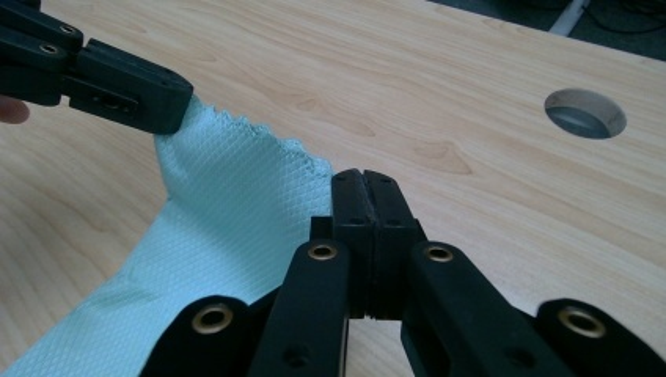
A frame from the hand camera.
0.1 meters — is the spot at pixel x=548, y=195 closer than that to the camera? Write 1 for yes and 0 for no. 0
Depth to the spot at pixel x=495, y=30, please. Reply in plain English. It's roughly 0.291 meters from the lens.
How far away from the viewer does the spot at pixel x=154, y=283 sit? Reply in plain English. It's roughly 0.179 meters from the lens.
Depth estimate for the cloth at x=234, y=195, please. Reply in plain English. I'd say 0.156 meters.
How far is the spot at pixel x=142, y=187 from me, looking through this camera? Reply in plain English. I'd estimate 0.224 meters.
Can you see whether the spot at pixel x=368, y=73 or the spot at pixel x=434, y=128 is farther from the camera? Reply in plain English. I'd go with the spot at pixel x=368, y=73.
